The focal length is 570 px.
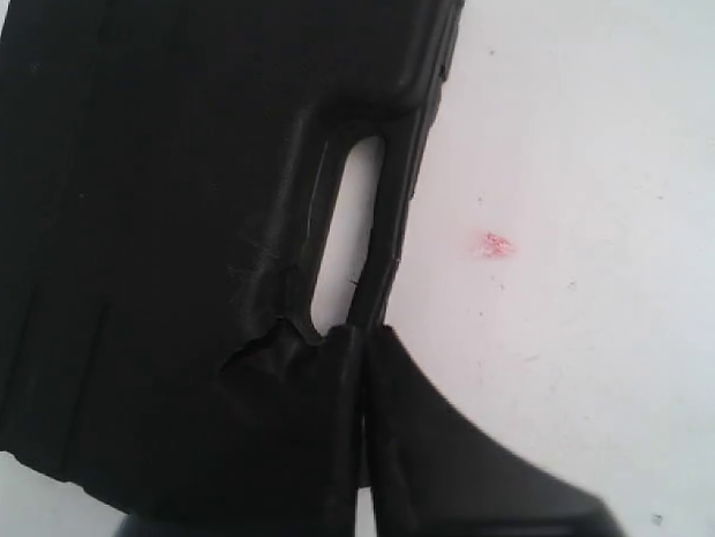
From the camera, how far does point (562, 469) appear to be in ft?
0.83

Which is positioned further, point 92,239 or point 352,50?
point 92,239

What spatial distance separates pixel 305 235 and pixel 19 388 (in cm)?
14.5

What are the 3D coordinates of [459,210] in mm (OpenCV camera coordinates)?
(48, -27, 269)

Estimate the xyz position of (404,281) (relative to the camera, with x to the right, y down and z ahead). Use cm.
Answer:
(2.2, 0.6, 27.4)

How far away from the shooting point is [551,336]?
0.26 meters

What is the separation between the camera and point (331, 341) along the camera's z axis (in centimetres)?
10.9

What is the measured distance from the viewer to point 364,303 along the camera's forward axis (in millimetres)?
258

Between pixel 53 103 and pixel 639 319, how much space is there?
28.2 centimetres

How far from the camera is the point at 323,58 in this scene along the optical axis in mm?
232

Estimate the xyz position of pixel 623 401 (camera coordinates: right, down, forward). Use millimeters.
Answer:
(113, 56, 248)

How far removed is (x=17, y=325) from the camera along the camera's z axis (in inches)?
10.20

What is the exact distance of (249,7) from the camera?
0.796 ft

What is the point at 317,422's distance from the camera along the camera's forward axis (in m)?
0.08

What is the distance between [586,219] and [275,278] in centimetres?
14.0

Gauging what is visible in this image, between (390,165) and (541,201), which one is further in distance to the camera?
(541,201)

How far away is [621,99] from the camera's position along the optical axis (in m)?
0.25

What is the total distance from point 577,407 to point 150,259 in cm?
19.5

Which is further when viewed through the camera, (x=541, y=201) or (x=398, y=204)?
(x=541, y=201)

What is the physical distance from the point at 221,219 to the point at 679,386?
0.667ft

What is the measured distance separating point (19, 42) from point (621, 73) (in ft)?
0.93
